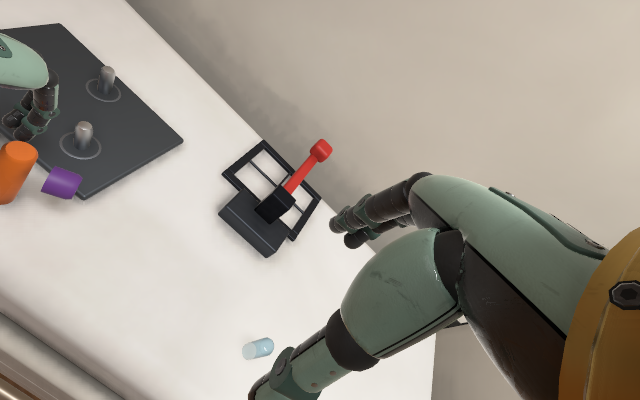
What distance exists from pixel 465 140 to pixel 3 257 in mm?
640

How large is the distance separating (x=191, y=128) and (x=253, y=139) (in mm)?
113

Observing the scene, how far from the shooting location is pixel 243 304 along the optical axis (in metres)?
0.397

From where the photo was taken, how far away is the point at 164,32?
2.107 feet

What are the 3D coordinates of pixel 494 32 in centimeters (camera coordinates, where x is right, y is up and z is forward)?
(25.9, 24.8, 44.0)

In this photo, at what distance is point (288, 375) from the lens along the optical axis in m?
0.096

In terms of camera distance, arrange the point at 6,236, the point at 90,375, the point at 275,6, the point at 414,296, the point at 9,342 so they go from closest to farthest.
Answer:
the point at 414,296 → the point at 6,236 → the point at 9,342 → the point at 90,375 → the point at 275,6

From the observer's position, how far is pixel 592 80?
0.431 metres

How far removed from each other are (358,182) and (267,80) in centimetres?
29.3

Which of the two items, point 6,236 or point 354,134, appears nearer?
point 6,236

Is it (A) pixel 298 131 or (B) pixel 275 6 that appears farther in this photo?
(A) pixel 298 131

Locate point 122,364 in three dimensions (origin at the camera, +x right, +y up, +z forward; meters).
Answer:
(-0.199, -0.166, 0.300)

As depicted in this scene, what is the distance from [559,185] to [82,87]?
0.754 m

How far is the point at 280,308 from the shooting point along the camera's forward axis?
0.429m

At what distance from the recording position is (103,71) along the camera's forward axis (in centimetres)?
37.1

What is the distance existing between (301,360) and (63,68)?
480mm

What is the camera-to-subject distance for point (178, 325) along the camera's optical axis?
1.106ft

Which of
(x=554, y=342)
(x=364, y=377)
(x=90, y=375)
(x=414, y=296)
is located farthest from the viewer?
(x=364, y=377)

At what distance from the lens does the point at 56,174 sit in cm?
26.3

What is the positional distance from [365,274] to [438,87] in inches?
20.18

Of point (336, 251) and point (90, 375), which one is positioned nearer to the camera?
point (90, 375)

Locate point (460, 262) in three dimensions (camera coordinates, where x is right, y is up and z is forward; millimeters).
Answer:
(32, -14, 68)

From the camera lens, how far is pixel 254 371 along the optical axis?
1.203 feet
